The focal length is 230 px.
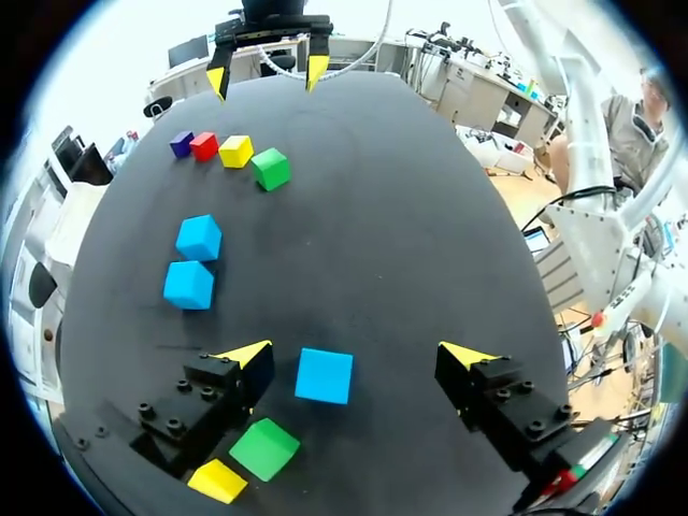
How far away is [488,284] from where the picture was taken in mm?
188

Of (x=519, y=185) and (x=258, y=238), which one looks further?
(x=519, y=185)

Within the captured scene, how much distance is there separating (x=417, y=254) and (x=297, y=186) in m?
0.140

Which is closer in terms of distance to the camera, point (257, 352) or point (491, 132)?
point (257, 352)

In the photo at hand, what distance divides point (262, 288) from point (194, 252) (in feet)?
0.235

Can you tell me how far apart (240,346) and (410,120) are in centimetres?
39.7

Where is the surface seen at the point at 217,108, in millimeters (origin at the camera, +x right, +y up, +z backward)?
(-297, 337, -338)

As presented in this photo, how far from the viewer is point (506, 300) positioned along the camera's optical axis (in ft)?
0.594

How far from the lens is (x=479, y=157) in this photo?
56.55 inches

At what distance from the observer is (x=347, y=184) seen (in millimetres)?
231

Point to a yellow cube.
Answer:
(218, 481)

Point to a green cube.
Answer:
(263, 448)

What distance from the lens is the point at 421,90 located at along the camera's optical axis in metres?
1.834

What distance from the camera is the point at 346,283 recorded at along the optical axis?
178mm

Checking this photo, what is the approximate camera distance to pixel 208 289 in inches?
6.15

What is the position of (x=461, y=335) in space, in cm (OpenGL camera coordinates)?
(8.7, -5.9, -16.3)

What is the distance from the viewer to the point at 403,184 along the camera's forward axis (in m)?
0.239

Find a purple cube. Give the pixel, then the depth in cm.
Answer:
(182, 142), 22.8 cm

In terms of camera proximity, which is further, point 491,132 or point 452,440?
point 491,132

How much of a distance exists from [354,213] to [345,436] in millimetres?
190
